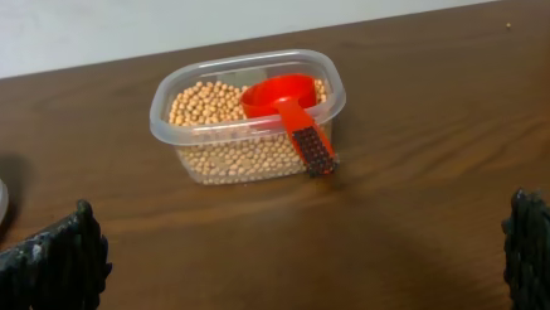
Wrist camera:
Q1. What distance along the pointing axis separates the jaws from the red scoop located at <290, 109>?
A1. 19.6 cm

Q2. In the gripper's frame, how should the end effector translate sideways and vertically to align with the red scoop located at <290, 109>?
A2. Left: 0.5 cm, then down: 6.1 cm

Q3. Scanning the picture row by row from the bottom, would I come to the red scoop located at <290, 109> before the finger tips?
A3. Nope

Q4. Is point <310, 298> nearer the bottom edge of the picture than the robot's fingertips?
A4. Yep

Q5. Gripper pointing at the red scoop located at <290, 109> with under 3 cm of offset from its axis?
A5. Nope

